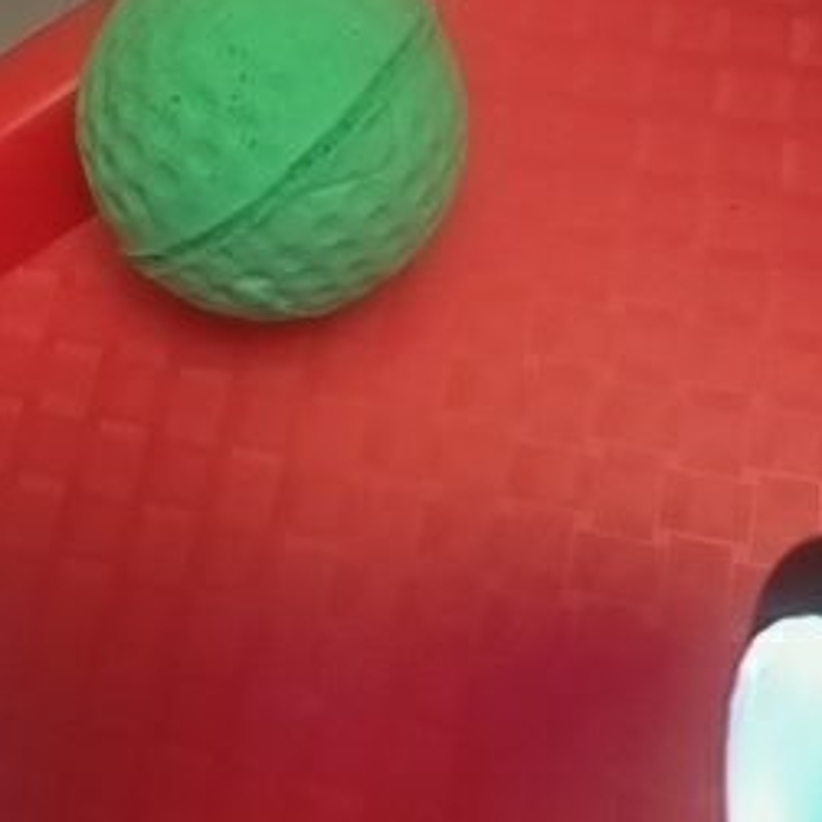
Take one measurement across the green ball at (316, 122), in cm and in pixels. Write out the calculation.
Physical size: about 4.0 cm
Opposite edges: (80, 122), (463, 122)
Size in the image = 463 - 80 = 383 px
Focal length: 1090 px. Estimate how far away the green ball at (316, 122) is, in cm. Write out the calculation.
Depth = focal length * physical size / size in the image = 1090 * 4.0 / 383 = 11.4 cm
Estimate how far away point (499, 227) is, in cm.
13.3
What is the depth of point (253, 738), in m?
0.120
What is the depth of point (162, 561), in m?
0.126
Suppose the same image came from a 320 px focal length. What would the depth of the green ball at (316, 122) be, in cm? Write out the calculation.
Depth = focal length * physical size / size in the image = 320 * 4.0 / 383 = 3.3 cm
